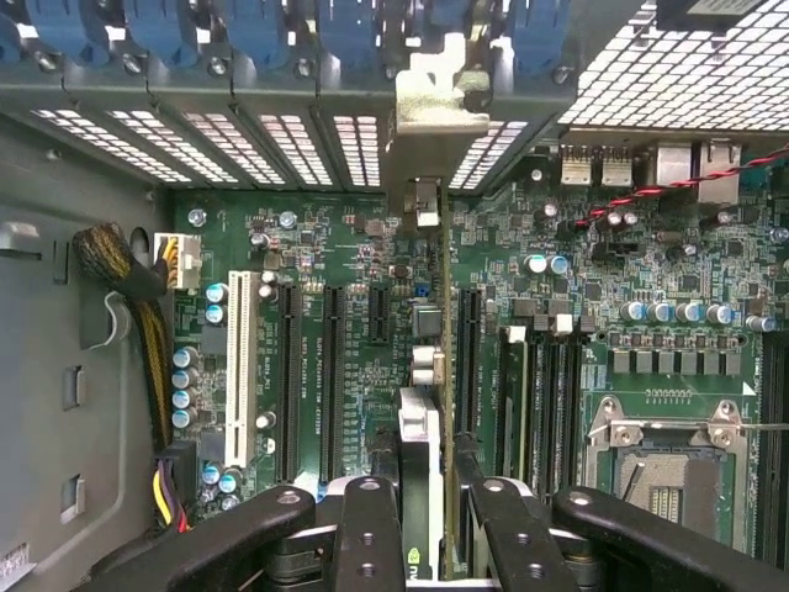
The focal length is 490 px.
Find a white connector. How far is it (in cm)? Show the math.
Position in the image: (188, 247)
Opposite edges: (177, 233), (177, 289)
Size in pixels = 289 - 233 = 56 px
Actual size ≈ 2.3 cm
Distance = focal length * actual size / size in pixels = 490 * 2.3 / 56 = 20.1 cm
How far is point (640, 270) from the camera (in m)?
0.225
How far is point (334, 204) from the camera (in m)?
0.223
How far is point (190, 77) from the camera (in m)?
0.114
